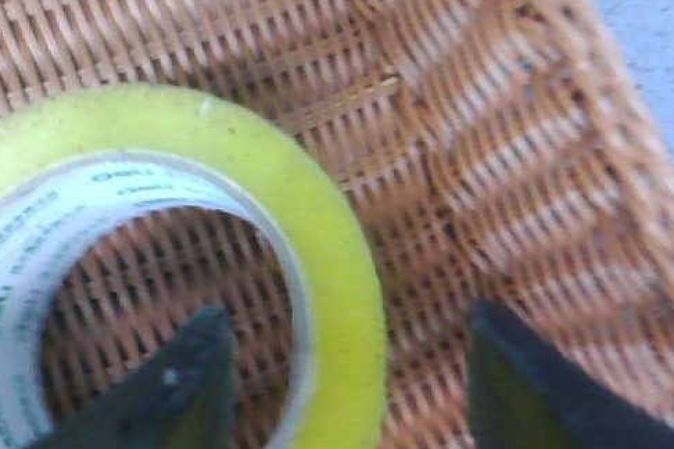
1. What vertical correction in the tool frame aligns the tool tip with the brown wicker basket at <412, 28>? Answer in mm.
46 up
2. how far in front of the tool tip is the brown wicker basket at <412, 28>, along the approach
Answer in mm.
110
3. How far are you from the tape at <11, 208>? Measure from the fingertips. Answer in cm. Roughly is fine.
9
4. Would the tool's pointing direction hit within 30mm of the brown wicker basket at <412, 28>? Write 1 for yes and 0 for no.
0
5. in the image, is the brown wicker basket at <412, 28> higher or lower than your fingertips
higher
